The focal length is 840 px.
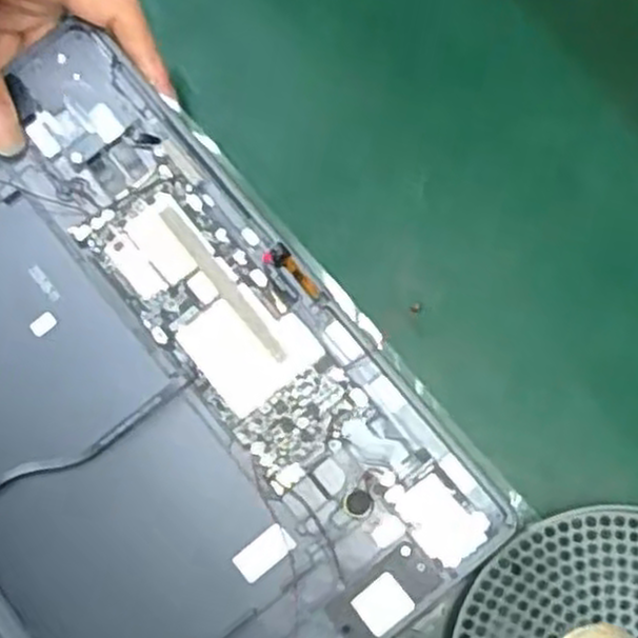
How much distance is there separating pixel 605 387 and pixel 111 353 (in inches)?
7.39

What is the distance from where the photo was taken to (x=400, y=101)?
1.159 ft

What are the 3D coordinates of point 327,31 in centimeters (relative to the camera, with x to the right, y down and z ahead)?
(0.4, -12.2, 36.8)

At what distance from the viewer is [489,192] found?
341mm

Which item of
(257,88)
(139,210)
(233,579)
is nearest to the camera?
(233,579)

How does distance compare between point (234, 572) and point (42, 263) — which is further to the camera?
point (42, 263)

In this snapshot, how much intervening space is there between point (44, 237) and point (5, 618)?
5.47 inches

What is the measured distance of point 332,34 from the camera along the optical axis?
36.7cm

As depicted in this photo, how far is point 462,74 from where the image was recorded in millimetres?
353

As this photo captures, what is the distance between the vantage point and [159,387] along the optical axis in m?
0.300

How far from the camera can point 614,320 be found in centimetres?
32.5

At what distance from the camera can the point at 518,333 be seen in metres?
0.329

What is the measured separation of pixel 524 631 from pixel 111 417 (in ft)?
0.543

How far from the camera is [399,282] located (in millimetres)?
335

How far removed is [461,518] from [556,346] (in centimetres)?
8.5

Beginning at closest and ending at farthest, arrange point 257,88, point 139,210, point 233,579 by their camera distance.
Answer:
1. point 233,579
2. point 139,210
3. point 257,88

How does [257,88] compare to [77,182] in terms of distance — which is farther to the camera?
[257,88]

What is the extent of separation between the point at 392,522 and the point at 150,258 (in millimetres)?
130

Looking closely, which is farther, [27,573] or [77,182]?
[77,182]

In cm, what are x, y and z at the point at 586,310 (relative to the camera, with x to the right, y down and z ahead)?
(10.4, -0.3, 32.8)

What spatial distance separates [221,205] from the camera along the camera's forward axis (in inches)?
12.42

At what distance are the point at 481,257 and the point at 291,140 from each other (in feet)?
0.304

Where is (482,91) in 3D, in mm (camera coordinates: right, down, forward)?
(67, -93, 350)
